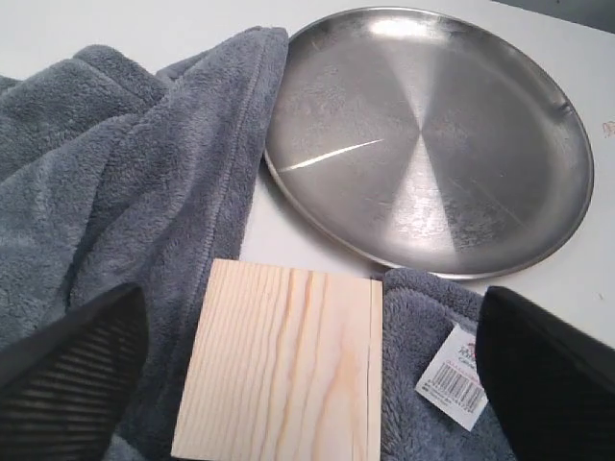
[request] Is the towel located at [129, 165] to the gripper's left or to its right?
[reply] left
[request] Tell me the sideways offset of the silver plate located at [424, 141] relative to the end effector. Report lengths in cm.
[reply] right by 9.5
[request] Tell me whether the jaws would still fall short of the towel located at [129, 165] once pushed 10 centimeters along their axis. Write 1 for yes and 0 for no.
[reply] 1
